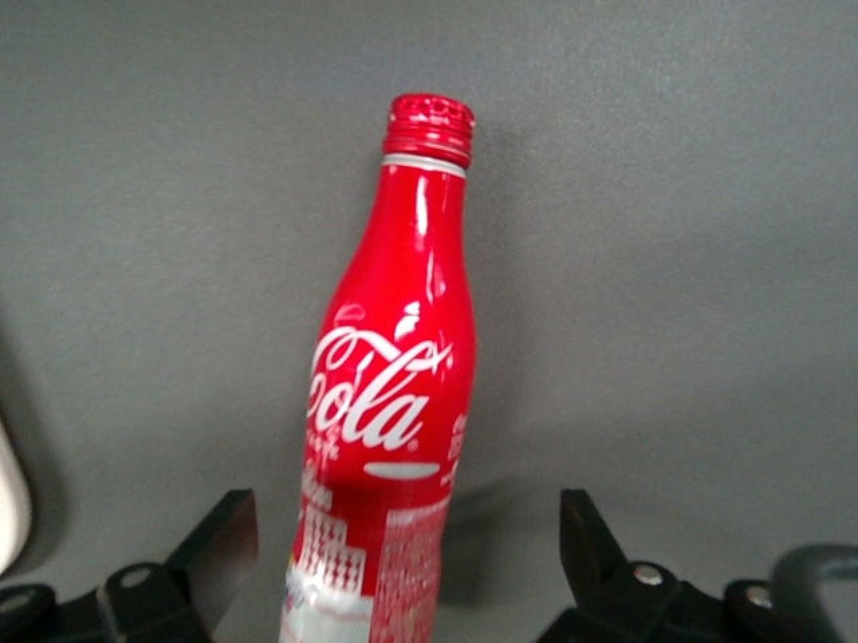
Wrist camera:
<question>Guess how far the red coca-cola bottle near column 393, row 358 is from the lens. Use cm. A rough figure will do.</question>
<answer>15 cm.</answer>
